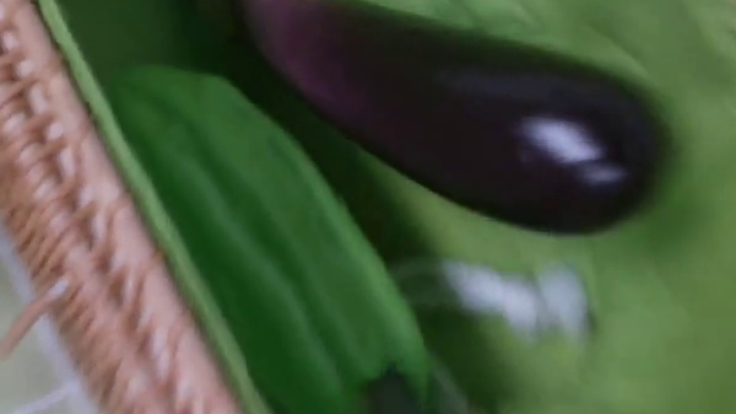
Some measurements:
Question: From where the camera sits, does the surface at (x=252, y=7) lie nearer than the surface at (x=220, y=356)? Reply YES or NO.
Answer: NO

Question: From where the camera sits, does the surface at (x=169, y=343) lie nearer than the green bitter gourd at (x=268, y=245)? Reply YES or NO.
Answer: YES

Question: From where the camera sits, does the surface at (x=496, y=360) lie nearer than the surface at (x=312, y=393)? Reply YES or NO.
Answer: NO

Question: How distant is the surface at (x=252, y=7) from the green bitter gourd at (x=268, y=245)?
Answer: About 2.9 in.

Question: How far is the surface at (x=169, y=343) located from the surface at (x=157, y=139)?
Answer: 2.9 in or so.

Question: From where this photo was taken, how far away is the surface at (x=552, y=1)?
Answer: 11.8 in from the camera.

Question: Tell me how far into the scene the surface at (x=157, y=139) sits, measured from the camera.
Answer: Close to 10.4 in.

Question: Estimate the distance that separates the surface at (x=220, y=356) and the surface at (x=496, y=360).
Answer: About 4.9 in apart.

